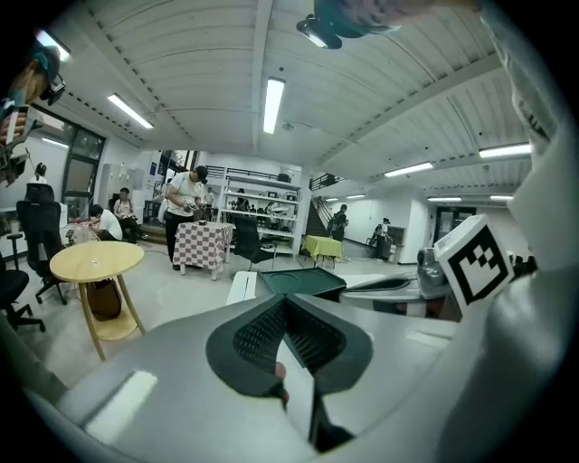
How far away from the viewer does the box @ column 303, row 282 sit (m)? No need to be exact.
Maybe 0.37 m.

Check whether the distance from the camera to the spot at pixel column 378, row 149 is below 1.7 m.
No

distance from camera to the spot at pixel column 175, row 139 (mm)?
It's 2840 mm away.

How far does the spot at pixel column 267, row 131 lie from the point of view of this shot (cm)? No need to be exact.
Its depth is about 214 cm.

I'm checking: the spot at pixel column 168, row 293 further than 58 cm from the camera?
Yes

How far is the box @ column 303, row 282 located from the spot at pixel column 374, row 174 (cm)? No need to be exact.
My estimate is 500 cm.

